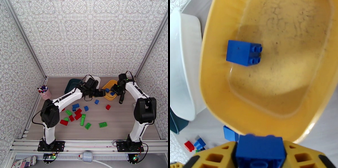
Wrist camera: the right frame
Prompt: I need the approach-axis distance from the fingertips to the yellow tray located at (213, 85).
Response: 102 mm

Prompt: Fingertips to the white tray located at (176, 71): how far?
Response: 328 mm

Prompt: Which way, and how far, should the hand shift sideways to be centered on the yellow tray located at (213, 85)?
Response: Left: 77 mm

